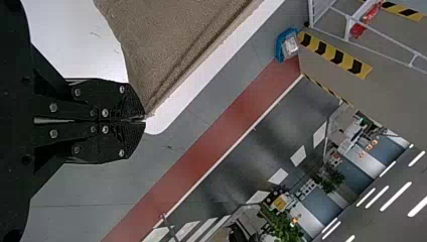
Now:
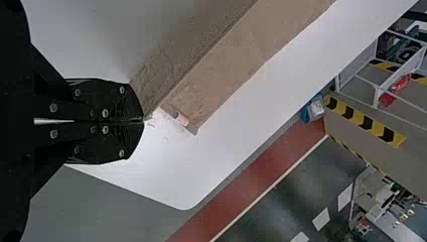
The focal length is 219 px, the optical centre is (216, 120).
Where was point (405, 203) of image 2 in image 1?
[371, 135]
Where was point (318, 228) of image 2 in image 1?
[296, 164]
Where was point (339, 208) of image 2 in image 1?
[315, 145]
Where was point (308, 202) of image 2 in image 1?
[286, 141]
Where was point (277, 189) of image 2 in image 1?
[256, 130]
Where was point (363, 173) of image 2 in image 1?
[335, 112]
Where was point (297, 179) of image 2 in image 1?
[275, 120]
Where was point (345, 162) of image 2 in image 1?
[320, 102]
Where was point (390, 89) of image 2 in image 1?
[361, 19]
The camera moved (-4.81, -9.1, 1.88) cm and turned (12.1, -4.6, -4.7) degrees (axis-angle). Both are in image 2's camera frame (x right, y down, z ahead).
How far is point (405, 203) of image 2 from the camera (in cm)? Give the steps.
Same point in image 1: (371, 135)
Lens distortion: small
With the camera's turn undone = (371, 135) rotated by (-12.1, 4.6, 4.7) degrees = (403, 201)
Shift in x = 403 − 405 = -2 px, too small to triangulate
Depth ≈ 920.4 cm
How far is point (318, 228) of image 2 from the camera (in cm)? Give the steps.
Same point in image 1: (296, 164)
Lens distortion: small
With the camera's turn undone = (296, 164) rotated by (-12.1, 4.6, 4.7) degrees = (317, 226)
Shift in y = 226 − 228 = -2 px, too small to triangulate
Depth ≈ 691.7 cm
